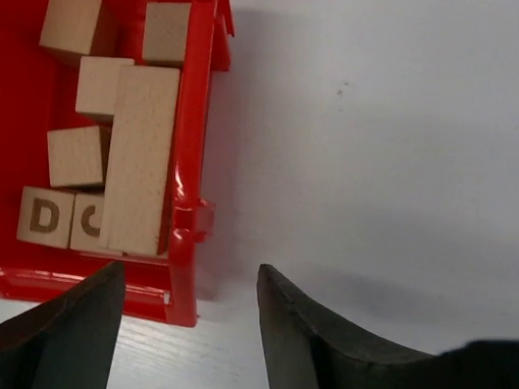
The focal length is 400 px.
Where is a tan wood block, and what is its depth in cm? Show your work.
Position in the image: (79, 150)
Edge pixels: (79, 128), (79, 186)
Apparent span = 186 - 128 = 58 px
Real span ≈ 3.1 cm
Depth = focal length * real span / apparent span = 400 * 3.1 / 58 = 21.4 cm
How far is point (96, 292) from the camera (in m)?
0.114
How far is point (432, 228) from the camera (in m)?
0.216
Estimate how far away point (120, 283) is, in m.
0.148
